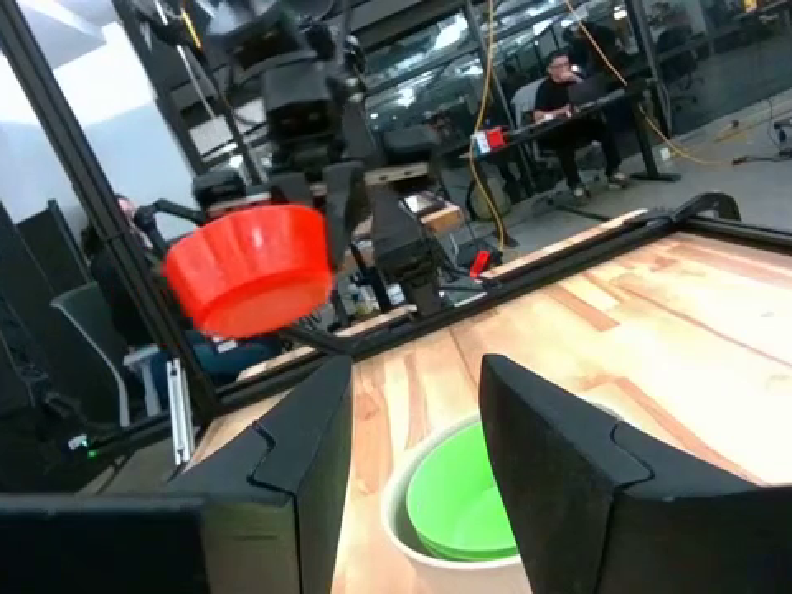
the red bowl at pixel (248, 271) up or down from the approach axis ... down
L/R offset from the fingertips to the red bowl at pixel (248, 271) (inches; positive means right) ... -3.4
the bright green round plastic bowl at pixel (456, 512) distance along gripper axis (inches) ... 6.8
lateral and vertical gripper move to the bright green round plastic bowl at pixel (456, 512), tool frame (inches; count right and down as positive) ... +1.6, +7.5
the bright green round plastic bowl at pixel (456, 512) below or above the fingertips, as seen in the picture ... below
